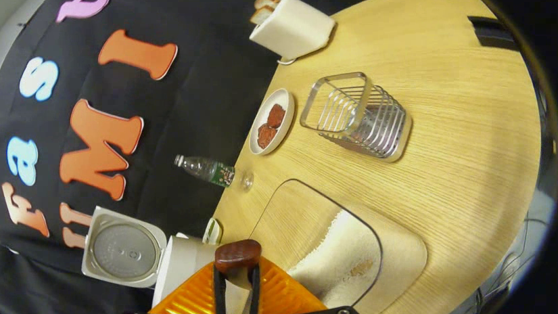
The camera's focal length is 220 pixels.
1. Between the toaster seen at [291, 26] and the spot at pixel [272, 79], what's closest to the camera?
The toaster seen at [291, 26].
2. What's the 3D distance the spot at pixel [293, 5] to the wooden spoon seen at [237, 253] in mm?
533 mm.
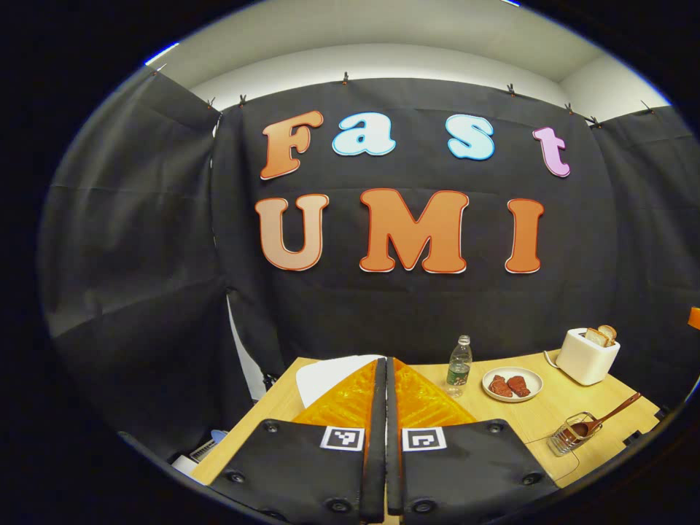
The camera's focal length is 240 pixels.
3. Between the spot at pixel [424, 104] and the spot at pixel [281, 339], what's closest to the camera?
The spot at pixel [424, 104].
4. What's the 3D distance the spot at pixel [240, 335] to the spot at pixel [424, 104] in mm?
1428 mm.
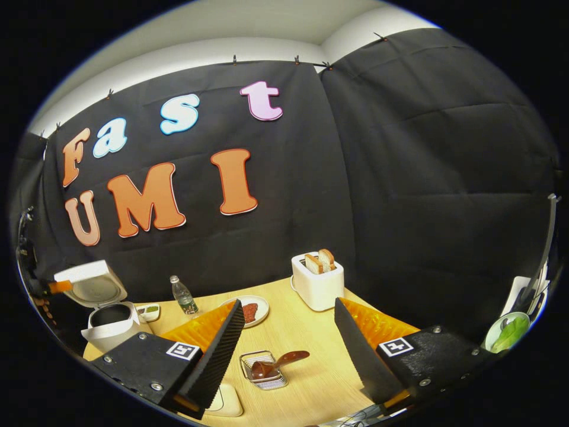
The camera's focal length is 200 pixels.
5. Between the spot at pixel [148, 265] and the white toaster seen at [318, 279], what's closest to the camera?
The white toaster seen at [318, 279].
6. What's the 3D distance the small dish seen at [148, 310] to the white toaster seen at [318, 279] in mm?
782 mm.
